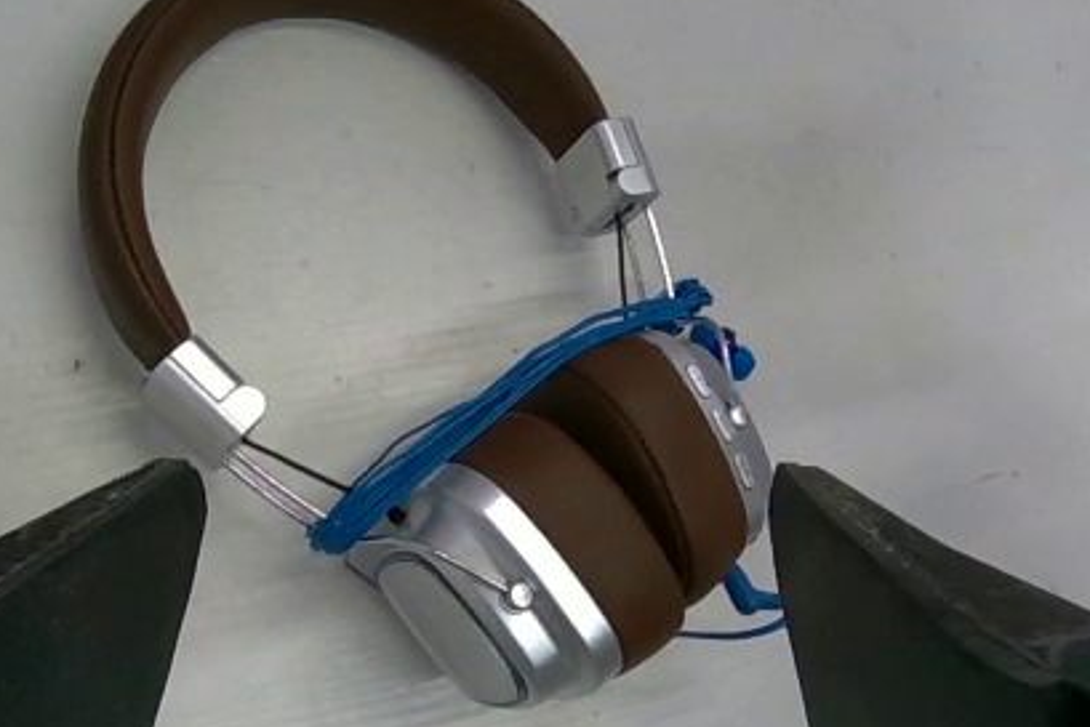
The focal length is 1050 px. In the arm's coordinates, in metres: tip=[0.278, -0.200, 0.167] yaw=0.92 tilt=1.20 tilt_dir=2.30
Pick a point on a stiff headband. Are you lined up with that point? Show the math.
Stiff headband: at (222, 17)
Spot straight below the gripper: (246, 566)
Gap right in the picture ≈ -0.023 m
Gap up in the picture ≈ 0.146 m
Picture right, in the arm's axes = (cos(yaw), sin(yaw)) = (cos(0.92), sin(0.92)) = (0.606, 0.796)
Picture up, in the arm's axes = (-sin(yaw), cos(yaw)) = (-0.796, 0.606)
Move = gap right × picture right + gap up × picture up = -0.023 × (0.606, 0.796) + 0.146 × (-0.796, 0.606) = (-0.130, 0.070) m
New position = tip + move = (0.278, -0.200) + (-0.130, 0.070) = (0.148, -0.130) m
Distance to move = √((-0.130)² + 0.070²) = 0.148 m
Lined up (within 0.02 m)? 0.148 ≥ 0.02, so no
